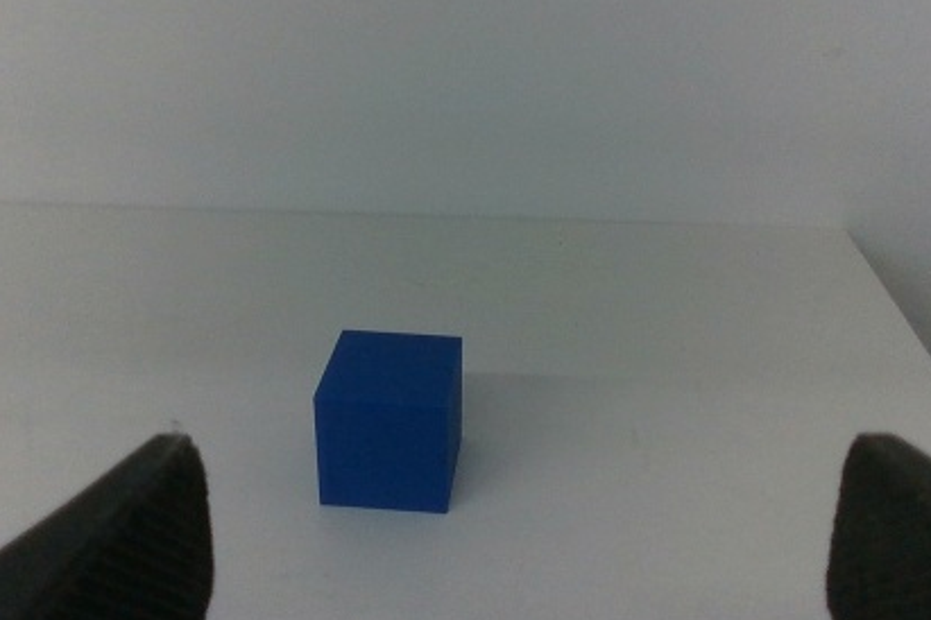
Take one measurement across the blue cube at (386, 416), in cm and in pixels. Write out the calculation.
Real size ≈ 6.9 cm
Edge pixels: (381, 509), (392, 332)
Size in pixels = √((392 − 381)² + (509 − 332)²) = 177 px
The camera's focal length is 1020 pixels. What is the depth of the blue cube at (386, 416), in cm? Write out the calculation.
Distance from the camera = focal length × real size ÷ size in pixels = 1020 × 6.9 ÷ 177 = 39.8 cm
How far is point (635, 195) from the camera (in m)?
0.653
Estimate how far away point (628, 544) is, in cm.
38.2
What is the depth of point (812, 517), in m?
0.399
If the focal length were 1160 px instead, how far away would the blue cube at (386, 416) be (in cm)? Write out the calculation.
Distance from the camera = focal length × real size ÷ size in pixels = 1160 × 6.9 ÷ 177 = 45.2 cm
